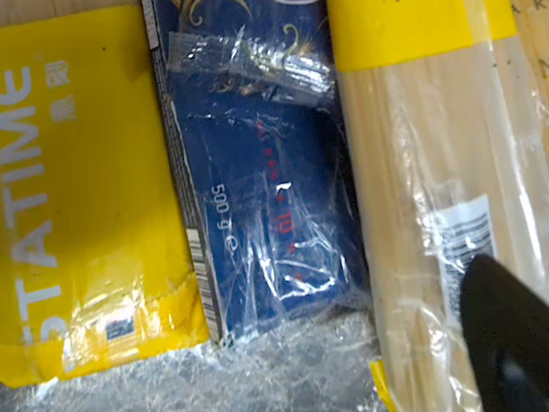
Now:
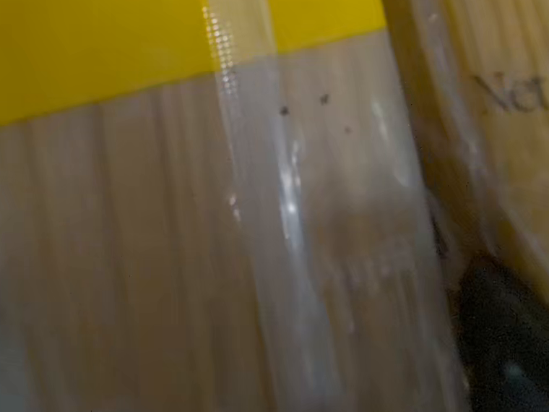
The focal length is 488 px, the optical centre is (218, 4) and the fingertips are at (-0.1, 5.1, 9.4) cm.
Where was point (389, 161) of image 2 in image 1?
[525, 93]
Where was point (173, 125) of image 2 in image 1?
[462, 67]
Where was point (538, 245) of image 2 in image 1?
out of view
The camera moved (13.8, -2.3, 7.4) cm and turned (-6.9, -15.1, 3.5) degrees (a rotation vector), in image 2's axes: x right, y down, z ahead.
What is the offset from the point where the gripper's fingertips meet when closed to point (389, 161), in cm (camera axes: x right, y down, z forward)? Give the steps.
Same point in image 1: (525, 93)
Lens distortion: small
Without the rotation = (525, 93) rotated by (6.9, 15.1, -3.5) degrees = (744, 20)
Disparity in x = 744 − 389 = 355 px
Pixels from centre = 744 − 218 = 526 px
Depth = (focal length × move right − pixels from centre × move ahead) / disparity = (488 × 13.8 − 526 × 7.4) / 355 = (6734.4 − 3892.4) / 355 = 2842 / 355 = 8.0 cm
Right of the camera ≈ 2.8 cm
Down from the camera ≈ 2.4 cm
Offset = (right, down, depth) − fingertips = (2.8, 2.4, 8.0) − (-0.1, 5.1, 9.4) = (2.9, -2.7, -1.4) cm
Between the fingers? no
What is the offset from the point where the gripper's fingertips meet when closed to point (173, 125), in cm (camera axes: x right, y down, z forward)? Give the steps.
Same point in image 1: (462, 67)
Lens distortion: small
Without the rotation = (462, 67) rotated by (6.9, 15.1, -3.5) degrees = (652, -8)
Disparity in x = 652 − 173 = 479 px
Pixels from centre = 652 − 218 = 434 px
Depth = (focal length × move right − pixels from centre × move ahead) / disparity = (488 × 13.8 − 434 × 7.4) / 479 = (6734.4 − 3211.6) / 479 = 3522.8 / 479 = 7.4 cm
Right of the camera = (x − centre x) × depth / focal length = (173 − 218) × 7.4 / 488 = -0.7 cm
Down from the camera = (y − centre y) × depth / focal length = (125 − 4) × 7.4 / 488 = 1.8 cm
Offset = (right, down, depth) − fingertips = (-0.7, 1.8, 7.4) − (-0.1, 5.1, 9.4) = (-0.6, -3.3, -2.0) cm
Between the fingers? no
